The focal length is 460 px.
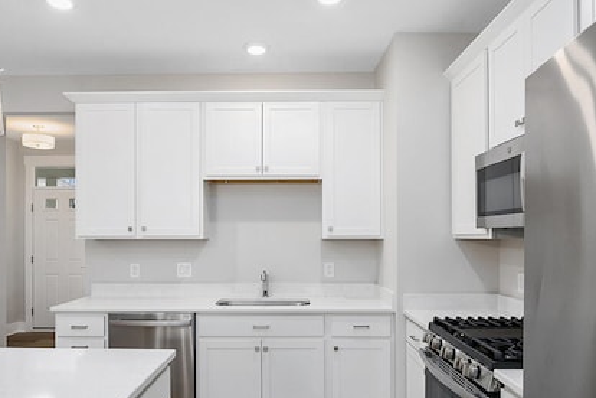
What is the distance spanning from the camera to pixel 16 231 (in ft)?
20.5

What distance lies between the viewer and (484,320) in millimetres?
2373

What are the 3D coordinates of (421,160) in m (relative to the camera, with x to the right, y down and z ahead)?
(0.82, -0.25, 3.16)

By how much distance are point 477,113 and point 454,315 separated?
1221mm

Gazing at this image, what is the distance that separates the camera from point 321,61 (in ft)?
12.0

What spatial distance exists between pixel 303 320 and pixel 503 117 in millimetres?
1765

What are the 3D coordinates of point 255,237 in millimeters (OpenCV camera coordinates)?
(-359, 325, 3788)

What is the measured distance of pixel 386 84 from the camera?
137 inches

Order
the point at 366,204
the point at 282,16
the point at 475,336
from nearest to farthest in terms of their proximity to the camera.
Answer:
the point at 475,336, the point at 282,16, the point at 366,204

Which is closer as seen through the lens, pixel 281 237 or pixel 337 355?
pixel 337 355

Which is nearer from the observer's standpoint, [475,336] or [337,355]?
[475,336]

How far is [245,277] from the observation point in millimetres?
3751

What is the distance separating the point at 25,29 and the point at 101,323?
6.67 feet

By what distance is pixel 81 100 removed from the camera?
351cm

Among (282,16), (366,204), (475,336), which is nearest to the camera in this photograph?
(475,336)

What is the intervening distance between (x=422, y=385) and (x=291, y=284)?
1.41m

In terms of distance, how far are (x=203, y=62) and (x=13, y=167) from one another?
4.15 metres

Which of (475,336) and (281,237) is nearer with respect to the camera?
(475,336)

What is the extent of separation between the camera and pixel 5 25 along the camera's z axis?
2.98m

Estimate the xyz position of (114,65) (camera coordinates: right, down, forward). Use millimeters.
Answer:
(-1467, -1049, 3683)

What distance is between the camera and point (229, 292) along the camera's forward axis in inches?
147

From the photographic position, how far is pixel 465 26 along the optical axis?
3.17m

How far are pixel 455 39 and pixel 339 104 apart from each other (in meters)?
0.89
